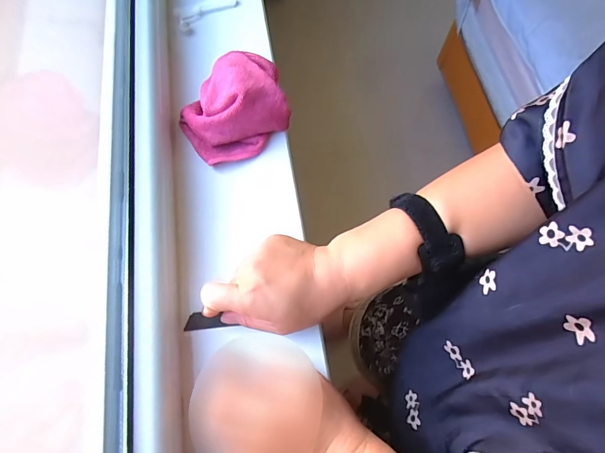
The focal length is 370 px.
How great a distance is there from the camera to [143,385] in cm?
29.7

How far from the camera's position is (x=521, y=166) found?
281 millimetres

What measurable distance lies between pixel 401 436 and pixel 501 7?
4.090 feet

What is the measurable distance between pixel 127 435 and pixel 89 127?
1.084ft

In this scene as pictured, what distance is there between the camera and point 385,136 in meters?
2.111

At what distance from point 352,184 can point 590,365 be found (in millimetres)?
2124

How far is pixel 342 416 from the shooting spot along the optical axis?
276mm

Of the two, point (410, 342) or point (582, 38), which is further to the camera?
point (582, 38)

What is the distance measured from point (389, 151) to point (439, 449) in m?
1.996

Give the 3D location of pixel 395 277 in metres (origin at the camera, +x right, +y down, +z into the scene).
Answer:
(0.075, 0.041, 0.299)

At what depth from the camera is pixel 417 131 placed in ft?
6.697

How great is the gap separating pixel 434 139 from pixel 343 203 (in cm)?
65.8

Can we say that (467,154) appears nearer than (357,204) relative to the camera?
Yes

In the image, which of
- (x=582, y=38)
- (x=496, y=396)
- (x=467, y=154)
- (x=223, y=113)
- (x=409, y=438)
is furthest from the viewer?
(x=467, y=154)

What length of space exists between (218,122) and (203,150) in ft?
0.118

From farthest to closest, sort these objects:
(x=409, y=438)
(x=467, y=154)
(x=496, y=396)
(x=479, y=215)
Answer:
(x=467, y=154), (x=409, y=438), (x=479, y=215), (x=496, y=396)

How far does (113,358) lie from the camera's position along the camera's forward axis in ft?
0.958

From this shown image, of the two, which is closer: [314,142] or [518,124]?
[518,124]

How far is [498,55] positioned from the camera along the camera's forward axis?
45.58 inches

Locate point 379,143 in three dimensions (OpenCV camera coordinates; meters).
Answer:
(0.446, -0.483, 2.149)

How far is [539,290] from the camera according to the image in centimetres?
23.6

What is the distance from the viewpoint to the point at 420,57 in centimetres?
181.6

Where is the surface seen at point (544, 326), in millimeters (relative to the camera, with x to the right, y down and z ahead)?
(152, 63, 231)
